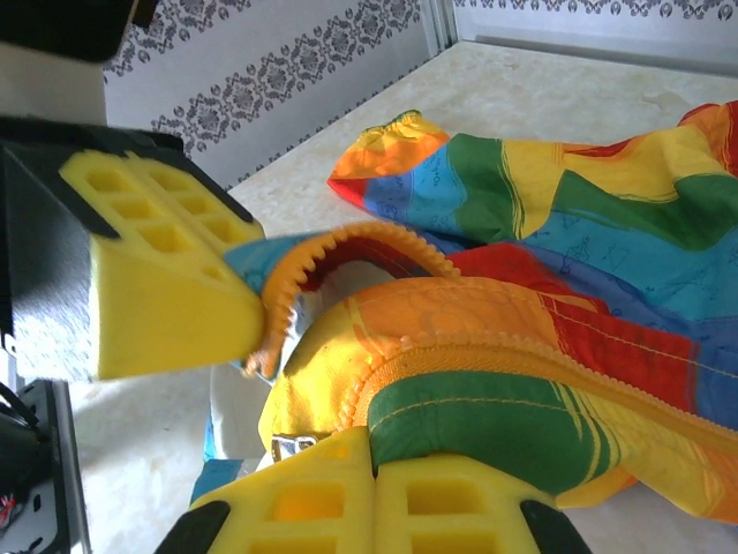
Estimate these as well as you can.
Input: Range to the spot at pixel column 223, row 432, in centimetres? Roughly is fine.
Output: 33 cm
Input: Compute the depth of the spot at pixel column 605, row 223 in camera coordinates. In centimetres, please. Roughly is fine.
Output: 34 cm
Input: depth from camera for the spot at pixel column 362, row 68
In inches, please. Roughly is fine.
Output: 29 in
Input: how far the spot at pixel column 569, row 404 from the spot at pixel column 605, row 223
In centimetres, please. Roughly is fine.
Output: 30 cm
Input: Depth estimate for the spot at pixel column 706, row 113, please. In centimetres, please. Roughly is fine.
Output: 35 cm
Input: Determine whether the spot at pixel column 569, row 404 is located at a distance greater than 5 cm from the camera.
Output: yes
